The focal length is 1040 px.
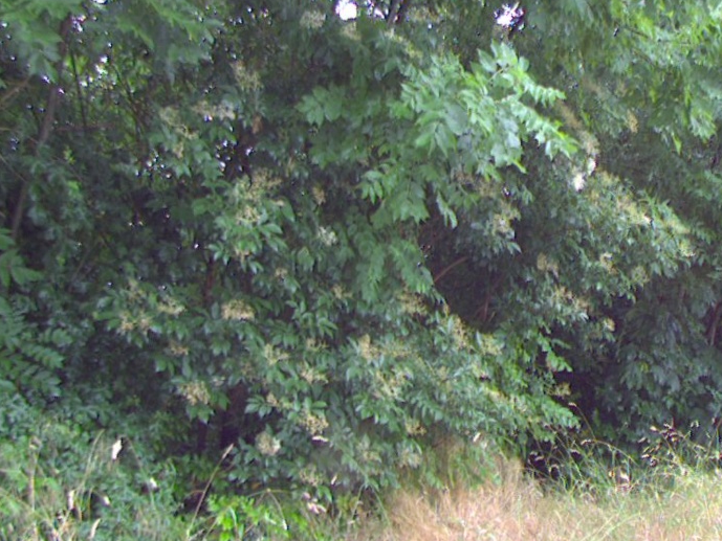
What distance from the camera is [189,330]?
15.7 feet

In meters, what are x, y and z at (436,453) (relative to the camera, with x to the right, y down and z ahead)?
(0.46, 1.06, 6.20)

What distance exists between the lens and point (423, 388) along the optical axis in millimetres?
5346

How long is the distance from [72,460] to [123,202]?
116cm

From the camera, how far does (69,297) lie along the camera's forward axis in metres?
4.85

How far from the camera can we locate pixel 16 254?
15.6 ft

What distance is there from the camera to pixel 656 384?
7690 millimetres

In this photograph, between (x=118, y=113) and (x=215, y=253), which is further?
(x=118, y=113)

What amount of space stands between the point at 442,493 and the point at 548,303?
128 cm

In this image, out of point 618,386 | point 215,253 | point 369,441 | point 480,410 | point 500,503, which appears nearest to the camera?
point 215,253

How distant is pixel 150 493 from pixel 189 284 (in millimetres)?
1152

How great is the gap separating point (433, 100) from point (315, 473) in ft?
6.38

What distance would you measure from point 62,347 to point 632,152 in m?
4.36

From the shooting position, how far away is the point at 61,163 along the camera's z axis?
447 centimetres

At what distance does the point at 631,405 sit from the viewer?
832 cm

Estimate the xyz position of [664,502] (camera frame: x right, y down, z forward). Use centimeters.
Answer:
(206, 152, 694)

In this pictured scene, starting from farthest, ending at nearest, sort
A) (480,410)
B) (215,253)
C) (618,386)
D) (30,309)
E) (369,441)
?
(618,386)
(480,410)
(369,441)
(30,309)
(215,253)

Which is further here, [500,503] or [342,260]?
[500,503]

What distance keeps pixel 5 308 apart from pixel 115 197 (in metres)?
0.74

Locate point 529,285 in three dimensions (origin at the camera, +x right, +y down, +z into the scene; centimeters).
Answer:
(101, 9, 619)

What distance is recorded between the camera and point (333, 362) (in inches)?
196

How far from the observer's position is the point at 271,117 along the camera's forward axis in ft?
15.2

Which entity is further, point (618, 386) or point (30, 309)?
point (618, 386)
